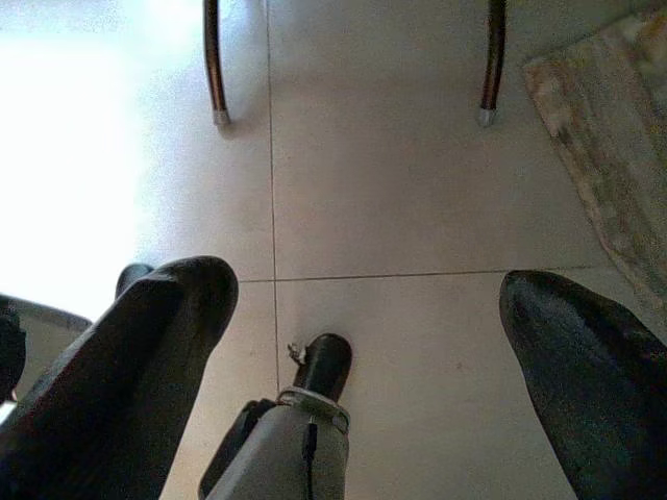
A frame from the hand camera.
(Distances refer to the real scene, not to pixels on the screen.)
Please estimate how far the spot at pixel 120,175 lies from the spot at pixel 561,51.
about 0.710 metres
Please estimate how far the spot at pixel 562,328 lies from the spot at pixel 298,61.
about 0.658 metres
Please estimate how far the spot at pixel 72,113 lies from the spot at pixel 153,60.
about 0.153 metres
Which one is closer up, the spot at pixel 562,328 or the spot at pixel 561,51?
the spot at pixel 562,328
